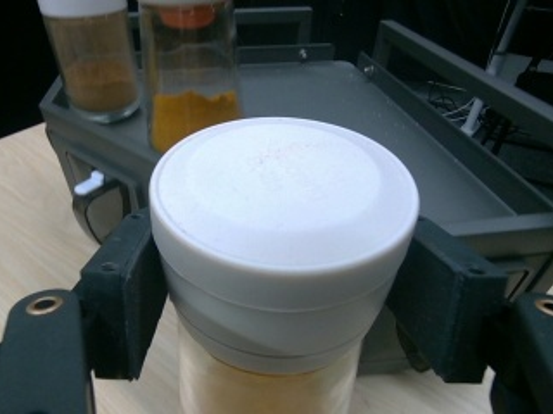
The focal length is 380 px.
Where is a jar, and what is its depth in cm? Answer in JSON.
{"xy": [87, 23], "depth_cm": 25.0}
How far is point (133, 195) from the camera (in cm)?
25.9
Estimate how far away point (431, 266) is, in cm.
7.5
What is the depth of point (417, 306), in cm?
8.0
